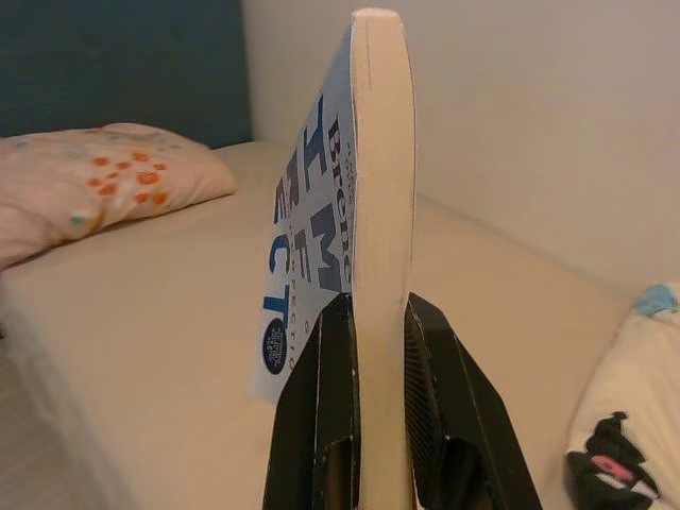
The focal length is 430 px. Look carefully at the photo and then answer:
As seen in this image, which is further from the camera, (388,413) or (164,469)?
(164,469)

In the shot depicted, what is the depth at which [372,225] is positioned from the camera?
0.092 metres

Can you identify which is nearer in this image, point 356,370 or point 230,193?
point 356,370

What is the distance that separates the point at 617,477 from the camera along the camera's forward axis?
446 mm

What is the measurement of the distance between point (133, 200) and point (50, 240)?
0.557 ft

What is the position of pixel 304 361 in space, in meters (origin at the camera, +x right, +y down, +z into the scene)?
(-0.007, 0.020, 0.079)

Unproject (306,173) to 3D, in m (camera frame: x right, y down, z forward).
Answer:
(-0.012, -0.027, 0.152)

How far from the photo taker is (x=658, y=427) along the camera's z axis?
51.4 cm

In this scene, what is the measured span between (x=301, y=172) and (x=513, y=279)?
73.9 centimetres

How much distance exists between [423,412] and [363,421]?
1.3 cm

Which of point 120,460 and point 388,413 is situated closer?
point 388,413

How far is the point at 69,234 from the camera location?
867mm

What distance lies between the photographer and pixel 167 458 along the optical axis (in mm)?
482

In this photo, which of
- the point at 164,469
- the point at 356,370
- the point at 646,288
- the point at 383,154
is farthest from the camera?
the point at 646,288

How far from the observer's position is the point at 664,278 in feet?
2.537

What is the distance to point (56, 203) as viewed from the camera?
33.08 inches

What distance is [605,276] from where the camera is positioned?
83.8 cm

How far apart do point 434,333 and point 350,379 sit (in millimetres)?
19

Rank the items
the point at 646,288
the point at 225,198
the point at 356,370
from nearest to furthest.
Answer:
the point at 356,370, the point at 646,288, the point at 225,198

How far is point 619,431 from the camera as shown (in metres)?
0.503

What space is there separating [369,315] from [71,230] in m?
0.948

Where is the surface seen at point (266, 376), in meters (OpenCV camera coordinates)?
(-0.038, 0.064, 0.222)

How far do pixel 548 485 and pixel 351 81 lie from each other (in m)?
0.539
